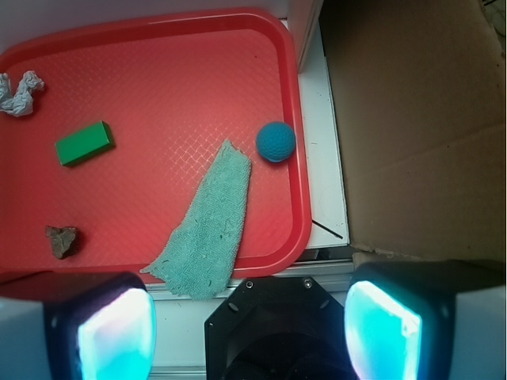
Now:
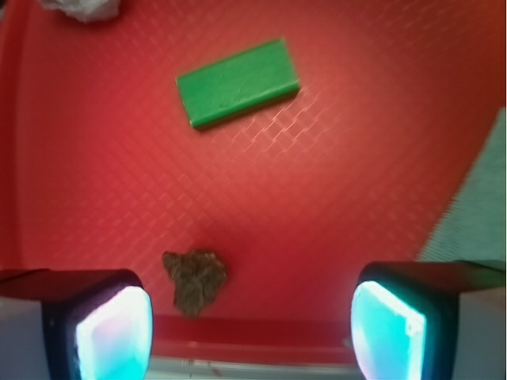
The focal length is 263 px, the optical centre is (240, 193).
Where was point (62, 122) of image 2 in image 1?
[6, 167]
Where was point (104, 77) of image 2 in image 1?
[27, 143]
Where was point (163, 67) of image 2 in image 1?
[54, 137]
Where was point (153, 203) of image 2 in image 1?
[48, 206]
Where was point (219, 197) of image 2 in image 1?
[80, 200]
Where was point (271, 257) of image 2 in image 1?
[106, 230]
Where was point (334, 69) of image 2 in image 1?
[132, 132]
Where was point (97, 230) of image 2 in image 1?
[22, 223]
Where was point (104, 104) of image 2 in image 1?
[26, 157]
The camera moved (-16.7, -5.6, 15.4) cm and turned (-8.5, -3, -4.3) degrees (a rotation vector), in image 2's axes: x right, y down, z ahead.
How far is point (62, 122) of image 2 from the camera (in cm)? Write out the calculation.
In image 1: (6, 167)
Lens distortion: too large to triangulate
Depth ≈ 17.6 cm
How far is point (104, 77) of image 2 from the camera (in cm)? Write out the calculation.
In image 1: (27, 143)
Lens distortion: too large to triangulate
Depth ≈ 17.1 cm
